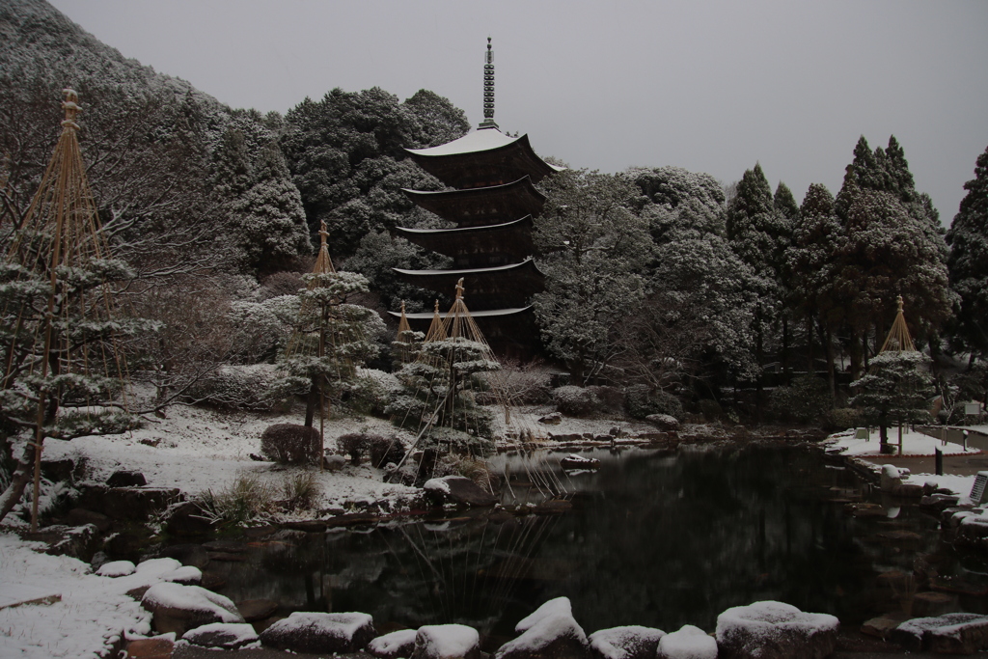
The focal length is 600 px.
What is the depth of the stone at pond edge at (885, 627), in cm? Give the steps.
Edges: (861, 632), (910, 616)
Actual span: about 41.2 cm
Span in pixels = sqrt((910 - 861)^2 + (632 - 616)^2) = 52 px
Distance = focal length * actual span / span in pixels = 600 * 41.2 / 52 = 475.4 cm
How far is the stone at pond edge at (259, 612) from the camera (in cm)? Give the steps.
Edges: (239, 612), (277, 604)
Actual span: about 33.7 cm
Span in pixels = sqrt((277 - 239)^2 + (612 - 604)^2) = 39 px
Distance = focal length * actual span / span in pixels = 600 * 33.7 / 39 = 518.5 cm
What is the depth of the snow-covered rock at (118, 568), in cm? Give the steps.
Edges: (95, 572), (135, 567)
Actual span: about 37.3 cm
Span in pixels = sqrt((135 - 95)^2 + (572 - 567)^2) = 40 px
Distance = focal length * actual span / span in pixels = 600 * 37.3 / 40 = 559.5 cm
